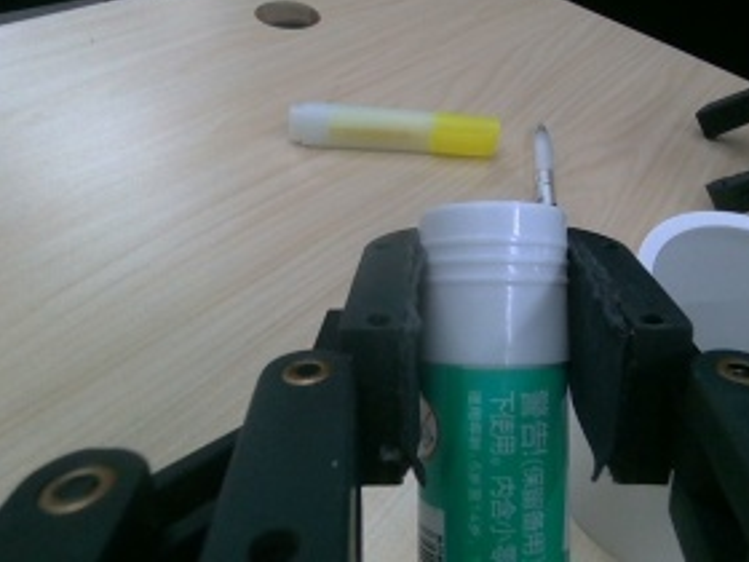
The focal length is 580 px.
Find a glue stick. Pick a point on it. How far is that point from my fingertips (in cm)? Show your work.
Where the fingertips would meet: pixel (485, 279), depth ≈ 11.4 cm
Glue stick: pixel (327, 124), depth ≈ 32.6 cm
Ahead = object depth − fingertip depth = 32.6 − 11.4 = 21.2 cm
Right of the fingertips ≈ -7.1 cm
Down from the fingertips ≈ -7.3 cm
Total distance = √(ahead² + right² + down²) = √(21.2² + (-7.1)² + (-7.3)²) = 23.5 cm
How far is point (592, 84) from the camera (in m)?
0.453
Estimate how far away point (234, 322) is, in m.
0.246
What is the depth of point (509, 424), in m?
0.086
